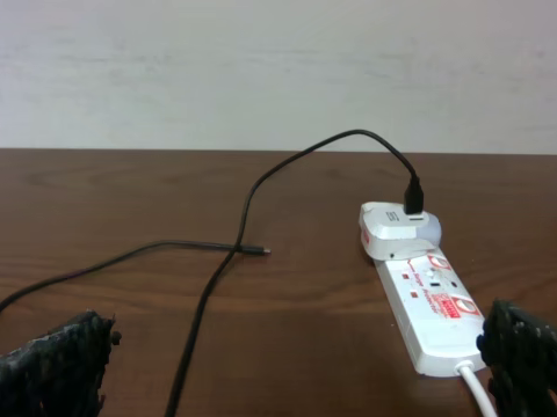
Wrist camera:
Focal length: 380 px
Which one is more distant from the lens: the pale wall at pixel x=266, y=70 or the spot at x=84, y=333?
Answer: The pale wall at pixel x=266, y=70.
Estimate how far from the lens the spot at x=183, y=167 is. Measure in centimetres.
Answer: 56.7 centimetres.
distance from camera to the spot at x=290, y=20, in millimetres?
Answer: 521 millimetres.
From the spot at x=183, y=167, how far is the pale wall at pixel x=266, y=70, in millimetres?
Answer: 189 millimetres.
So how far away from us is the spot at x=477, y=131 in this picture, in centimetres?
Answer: 61.1 centimetres.
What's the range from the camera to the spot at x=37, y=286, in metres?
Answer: 0.346 metres.
